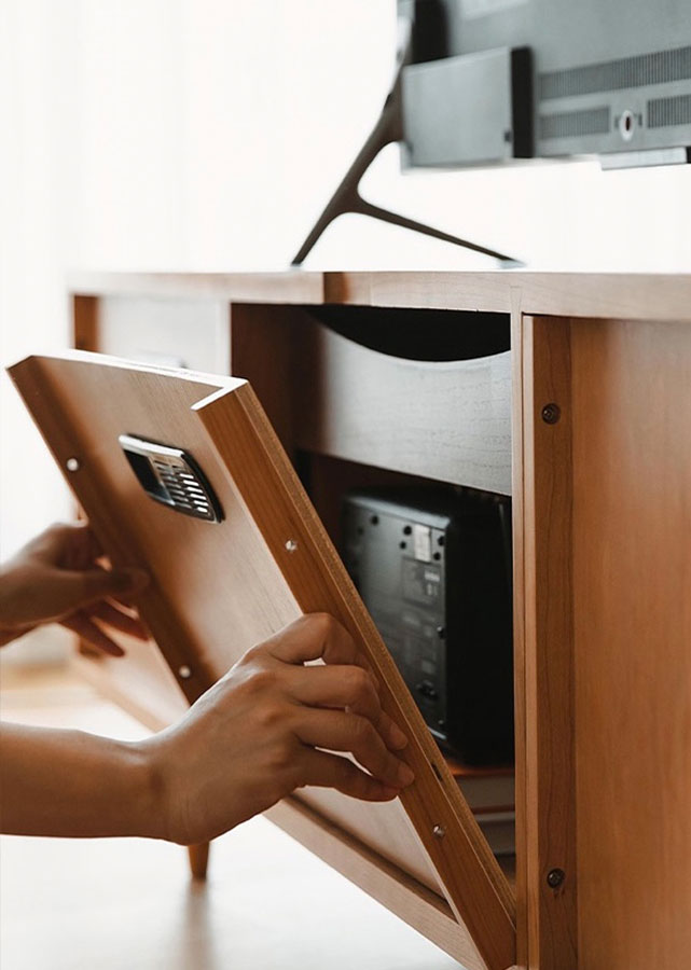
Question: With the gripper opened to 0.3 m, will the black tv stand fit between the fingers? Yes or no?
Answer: Yes.

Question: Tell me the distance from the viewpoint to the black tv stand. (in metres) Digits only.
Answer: 2.52

